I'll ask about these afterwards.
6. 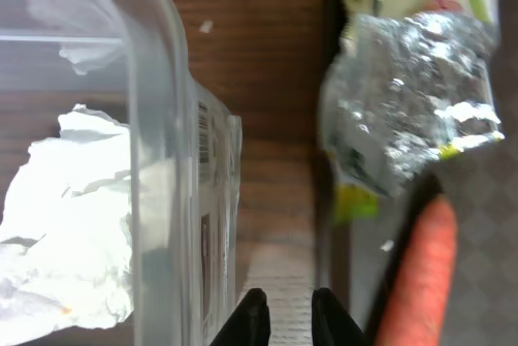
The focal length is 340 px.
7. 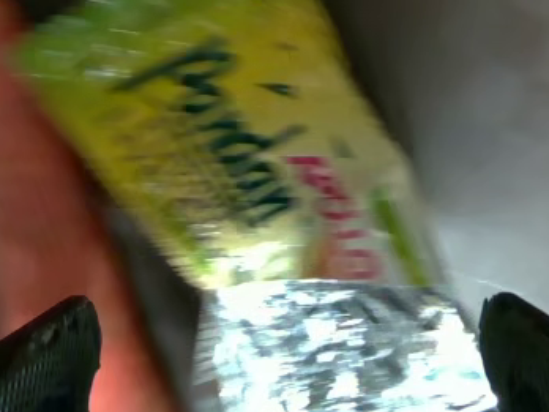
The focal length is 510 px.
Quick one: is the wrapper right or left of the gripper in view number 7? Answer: left
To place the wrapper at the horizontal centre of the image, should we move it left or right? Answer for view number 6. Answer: left
